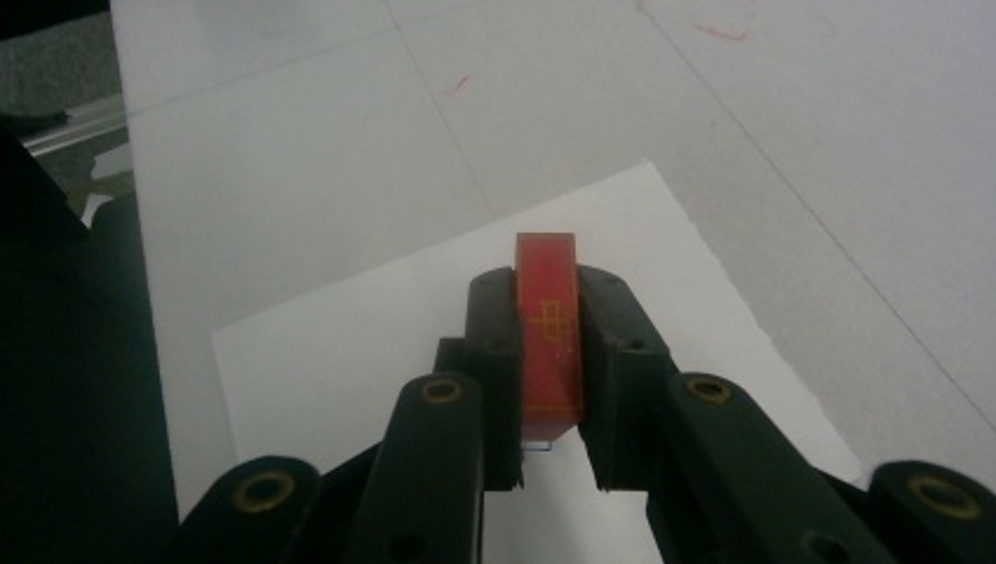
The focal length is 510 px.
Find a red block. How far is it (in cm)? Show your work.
Location: (543, 250)
Edge pixels: (546, 232), (553, 437)
Size in pixels = sqrt((553 - 546)^2 + (437 - 232)^2) = 205 px
True size: about 4.0 cm
Depth = focal length * true size / size in pixels = 510 * 4.0 / 205 = 10.0 cm
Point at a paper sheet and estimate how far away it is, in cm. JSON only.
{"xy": [320, 358], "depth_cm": 14.6}
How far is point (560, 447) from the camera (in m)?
0.133
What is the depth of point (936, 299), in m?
0.145
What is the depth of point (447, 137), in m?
0.178
